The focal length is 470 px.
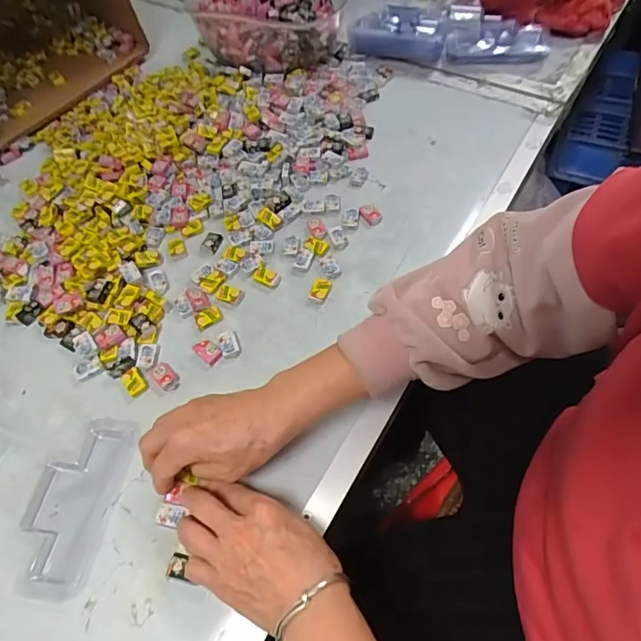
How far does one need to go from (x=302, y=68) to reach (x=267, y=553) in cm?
60.8

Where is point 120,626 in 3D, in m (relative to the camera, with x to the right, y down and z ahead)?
(-0.151, 0.231, 0.368)

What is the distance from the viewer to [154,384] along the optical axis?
1.515 ft

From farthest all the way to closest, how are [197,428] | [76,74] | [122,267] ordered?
[76,74] > [122,267] > [197,428]

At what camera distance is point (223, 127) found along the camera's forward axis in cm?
60.6

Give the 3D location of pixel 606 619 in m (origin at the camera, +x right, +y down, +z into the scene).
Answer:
(0.146, 0.153, 0.239)

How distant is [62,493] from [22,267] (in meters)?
0.27

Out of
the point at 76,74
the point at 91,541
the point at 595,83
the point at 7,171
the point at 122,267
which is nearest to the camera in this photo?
the point at 91,541

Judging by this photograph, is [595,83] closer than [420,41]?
No

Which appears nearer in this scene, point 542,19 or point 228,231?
point 228,231

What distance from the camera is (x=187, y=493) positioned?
37.2 cm

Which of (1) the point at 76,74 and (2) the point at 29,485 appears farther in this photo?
(1) the point at 76,74

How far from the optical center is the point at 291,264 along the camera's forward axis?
0.52 metres

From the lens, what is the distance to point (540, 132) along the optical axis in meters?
0.59

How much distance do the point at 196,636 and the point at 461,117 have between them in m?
0.63

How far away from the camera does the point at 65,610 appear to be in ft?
1.23

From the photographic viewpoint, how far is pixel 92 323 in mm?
488

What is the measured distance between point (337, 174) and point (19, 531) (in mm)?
479

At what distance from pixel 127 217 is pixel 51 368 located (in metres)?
0.19

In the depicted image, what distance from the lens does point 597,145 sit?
2.923ft

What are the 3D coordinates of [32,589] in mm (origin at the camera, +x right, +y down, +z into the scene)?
(-225, 211, 383)

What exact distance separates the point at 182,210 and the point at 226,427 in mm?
306

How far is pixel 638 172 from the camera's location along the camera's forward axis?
26.2 centimetres
